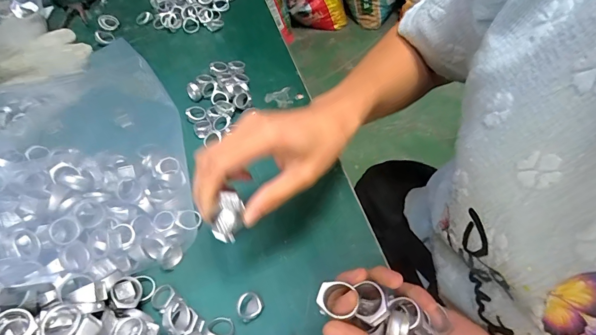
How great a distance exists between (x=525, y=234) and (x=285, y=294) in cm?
18.9

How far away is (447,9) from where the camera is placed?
323 mm

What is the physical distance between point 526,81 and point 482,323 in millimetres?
184

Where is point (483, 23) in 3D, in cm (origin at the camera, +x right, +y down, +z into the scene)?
(13.7, -10.6, 27.0)

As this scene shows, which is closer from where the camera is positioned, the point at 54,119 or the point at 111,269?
the point at 111,269

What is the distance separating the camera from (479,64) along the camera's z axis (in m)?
0.26

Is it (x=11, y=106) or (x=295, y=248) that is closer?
(x=295, y=248)

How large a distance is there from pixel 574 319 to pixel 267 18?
1.668 ft

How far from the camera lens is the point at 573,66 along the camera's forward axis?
0.638 ft

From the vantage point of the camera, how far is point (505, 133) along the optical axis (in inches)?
8.98

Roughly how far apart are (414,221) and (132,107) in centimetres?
36.0

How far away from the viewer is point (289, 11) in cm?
172.6

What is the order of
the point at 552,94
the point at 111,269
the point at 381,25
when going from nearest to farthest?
the point at 552,94 < the point at 111,269 < the point at 381,25

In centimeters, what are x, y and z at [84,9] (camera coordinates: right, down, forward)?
(-35.6, -26.5, 61.3)

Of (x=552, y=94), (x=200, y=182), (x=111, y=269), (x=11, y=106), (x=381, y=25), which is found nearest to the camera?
(x=552, y=94)

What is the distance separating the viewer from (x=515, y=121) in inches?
8.73

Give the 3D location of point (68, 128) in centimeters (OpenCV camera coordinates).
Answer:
(-27.7, -4.7, 44.2)

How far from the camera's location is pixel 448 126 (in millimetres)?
1275

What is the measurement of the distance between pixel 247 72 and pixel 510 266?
0.37 m

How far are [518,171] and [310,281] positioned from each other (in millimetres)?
185

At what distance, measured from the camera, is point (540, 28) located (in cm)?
21.8

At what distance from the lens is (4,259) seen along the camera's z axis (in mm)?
262

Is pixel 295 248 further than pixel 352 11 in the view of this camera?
No
